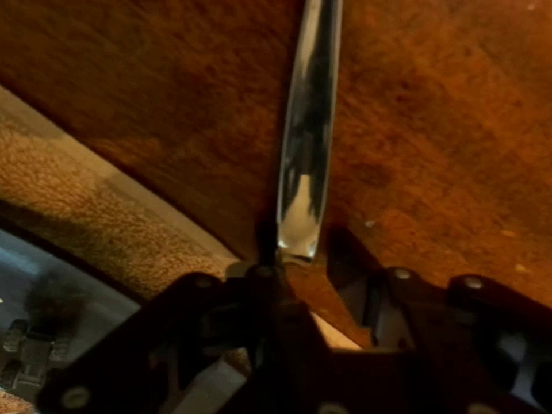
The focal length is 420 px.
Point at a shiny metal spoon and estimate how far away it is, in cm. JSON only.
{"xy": [311, 104], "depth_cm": 13.2}
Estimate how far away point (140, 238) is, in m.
0.164
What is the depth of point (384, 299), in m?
0.118
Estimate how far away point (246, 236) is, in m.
0.171
